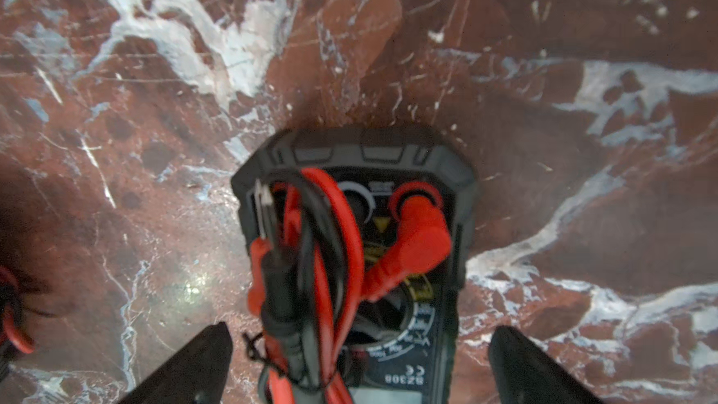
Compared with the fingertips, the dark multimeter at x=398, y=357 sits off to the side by 0.013 metres right.
